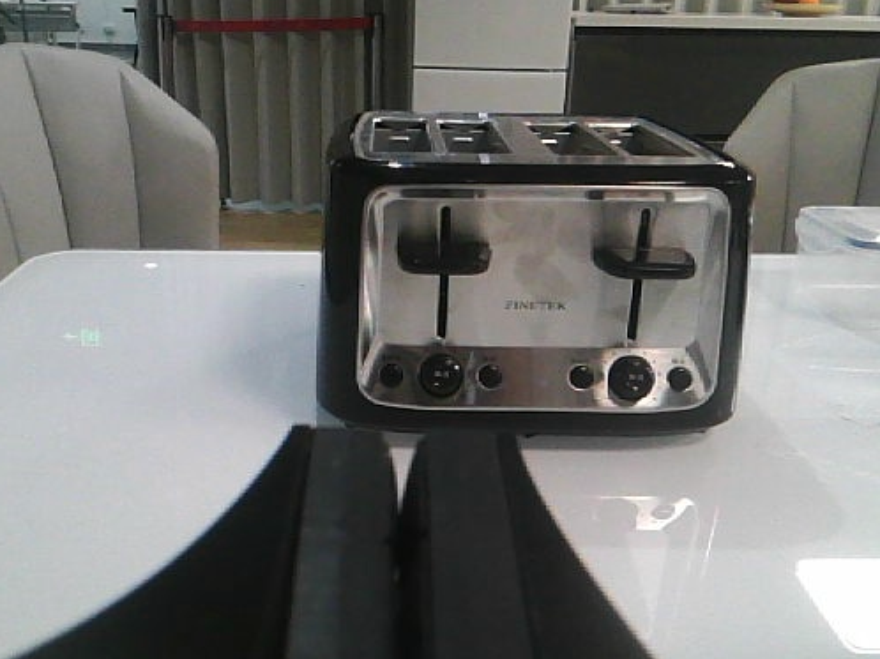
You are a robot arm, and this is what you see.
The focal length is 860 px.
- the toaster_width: 9.8 in
